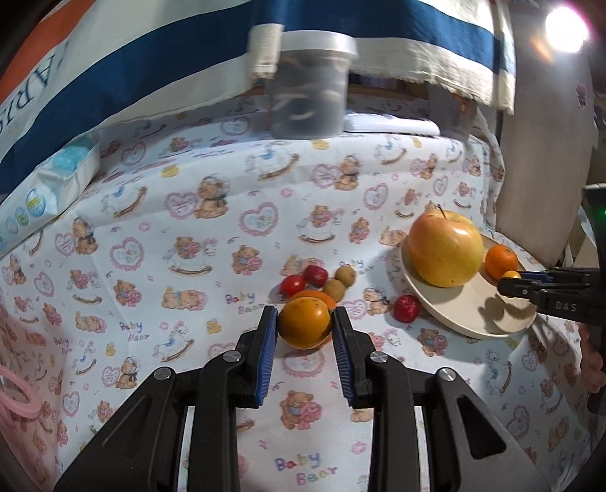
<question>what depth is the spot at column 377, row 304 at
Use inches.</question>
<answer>8.8</answer>
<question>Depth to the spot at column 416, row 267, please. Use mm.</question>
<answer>227</answer>
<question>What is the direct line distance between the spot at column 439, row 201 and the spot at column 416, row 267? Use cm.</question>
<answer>14.7</answer>
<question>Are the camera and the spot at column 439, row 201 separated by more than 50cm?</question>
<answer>nope</answer>
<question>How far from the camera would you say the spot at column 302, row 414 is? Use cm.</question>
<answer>14.0</answer>
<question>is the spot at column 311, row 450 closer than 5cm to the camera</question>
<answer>nope</answer>
